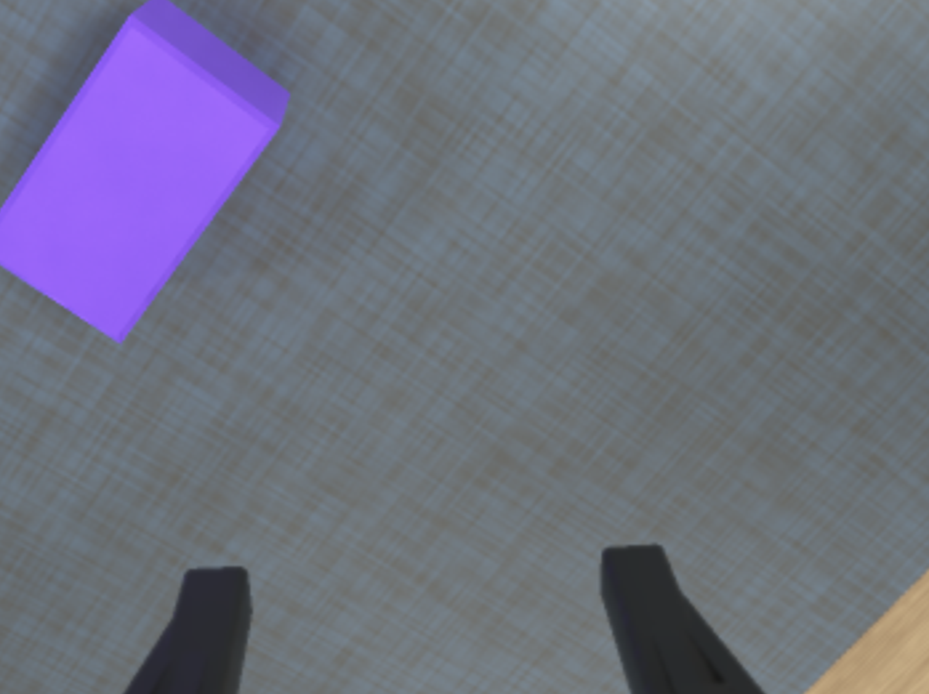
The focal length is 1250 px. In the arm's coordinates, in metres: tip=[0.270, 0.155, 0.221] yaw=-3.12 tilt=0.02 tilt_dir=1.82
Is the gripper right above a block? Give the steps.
Block: pixel (137, 168)
Going straight down, the gripper lands at: (403, 247)
Error right in the picture: about -0.045 m
Error up in the picture: about 0.026 m
Picture right, in the arm's axes = (cos(yaw), sin(yaw)) = (cos(-3.12), sin(-3.12)) = (-1.000, -0.022)
Picture up, in the arm's axes = (-sin(yaw), cos(yaw)) = (0.022, -1.000)
Move = error right * picture right + error up * picture up = -0.045 * (-1.000, -0.022) + 0.026 * (0.022, -1.000) = (0.046, -0.025) m
Goal = tip + move = (0.270, 0.155) + (0.046, -0.025) = (0.316, 0.130) m
Distance to move = sqrt(0.046^2 + (-0.025)^2) = 0.052 m
Lined up (within 0.02 m)? 0.052 >= 0.02, so no
